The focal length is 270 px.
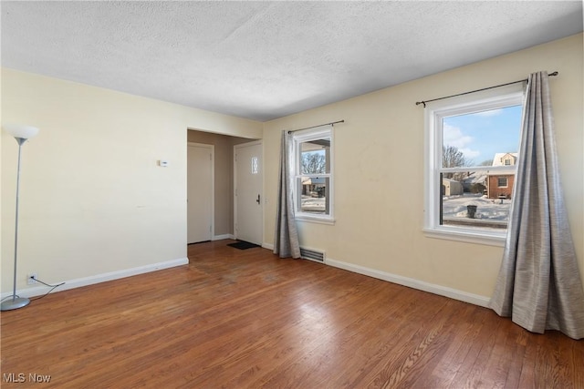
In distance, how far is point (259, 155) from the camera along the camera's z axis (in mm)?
5402

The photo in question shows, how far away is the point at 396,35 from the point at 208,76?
200 cm

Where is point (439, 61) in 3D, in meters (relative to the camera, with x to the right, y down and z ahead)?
(1.50, -1.36, 2.71)

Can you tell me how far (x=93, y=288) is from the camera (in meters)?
3.22

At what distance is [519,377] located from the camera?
67.7 inches

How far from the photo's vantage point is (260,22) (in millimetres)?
2045

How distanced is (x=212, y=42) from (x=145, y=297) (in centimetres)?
273

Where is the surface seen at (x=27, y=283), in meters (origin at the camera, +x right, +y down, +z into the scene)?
(-2.95, 1.00, 2.96)

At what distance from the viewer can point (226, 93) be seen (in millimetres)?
3578

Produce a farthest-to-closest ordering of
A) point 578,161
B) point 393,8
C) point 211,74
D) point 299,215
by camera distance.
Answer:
1. point 299,215
2. point 211,74
3. point 578,161
4. point 393,8

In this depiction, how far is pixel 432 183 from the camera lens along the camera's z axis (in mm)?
3117

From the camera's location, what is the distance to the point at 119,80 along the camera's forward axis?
316 centimetres

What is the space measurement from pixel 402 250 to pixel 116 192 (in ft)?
12.5

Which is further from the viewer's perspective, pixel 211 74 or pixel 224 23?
pixel 211 74

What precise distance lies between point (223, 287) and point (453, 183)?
9.79 feet

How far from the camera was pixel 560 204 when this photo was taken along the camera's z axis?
2.23 metres

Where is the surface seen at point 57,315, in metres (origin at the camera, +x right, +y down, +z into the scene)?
(-2.24, 1.16, 2.53)

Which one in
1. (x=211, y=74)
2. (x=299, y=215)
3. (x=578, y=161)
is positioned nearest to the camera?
(x=578, y=161)

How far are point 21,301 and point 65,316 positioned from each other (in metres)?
0.70

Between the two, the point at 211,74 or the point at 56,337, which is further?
the point at 211,74

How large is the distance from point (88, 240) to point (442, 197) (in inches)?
172

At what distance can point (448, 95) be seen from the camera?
2934 mm
